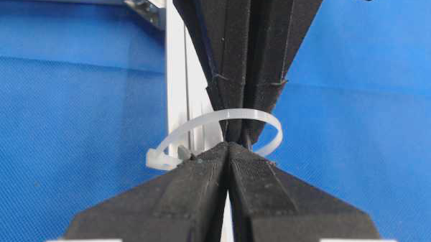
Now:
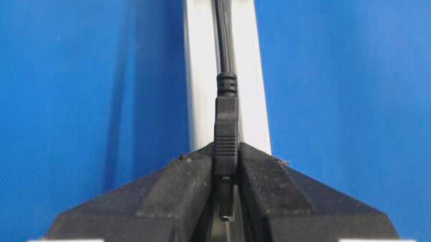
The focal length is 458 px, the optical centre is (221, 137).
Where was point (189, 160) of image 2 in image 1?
on the gripper
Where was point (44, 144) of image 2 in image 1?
out of view
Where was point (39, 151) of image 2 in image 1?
out of view
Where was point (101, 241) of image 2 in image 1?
on the gripper
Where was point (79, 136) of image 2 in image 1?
out of view
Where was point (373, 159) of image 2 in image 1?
out of view
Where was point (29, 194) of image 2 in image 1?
out of view
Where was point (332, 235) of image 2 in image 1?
on the gripper
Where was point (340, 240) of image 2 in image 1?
on the gripper
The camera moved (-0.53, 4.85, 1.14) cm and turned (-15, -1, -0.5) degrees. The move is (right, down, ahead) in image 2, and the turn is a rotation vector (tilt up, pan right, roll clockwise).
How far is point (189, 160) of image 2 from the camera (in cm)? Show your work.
In image 1: it moves with the camera, so can't triangulate
Depth by eye ≈ 12.4 cm
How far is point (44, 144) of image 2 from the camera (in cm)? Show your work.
In image 1: out of view, so can't triangulate
Depth by eye ≈ 18.6 cm
